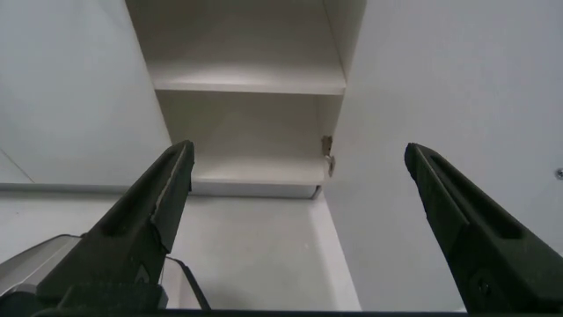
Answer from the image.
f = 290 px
Q1. At what distance from the camera does the surface at <248, 296> appear?
A. 67 centimetres B. 35 centimetres
A1. A

Q2. How far is the open cabinet located at <251, 114> from me, looking through this camera?
A. 43 centimetres B. 21 centimetres C. 89 centimetres
A2. C

Q3. what is distance of the surface at <464, 208> to the camera
A. 13 centimetres B. 9 centimetres
A3. B

Q4. Depth estimate for the surface at <336, 33>, please.
A. 64 centimetres B. 96 centimetres C. 43 centimetres D. 142 centimetres
A4. A

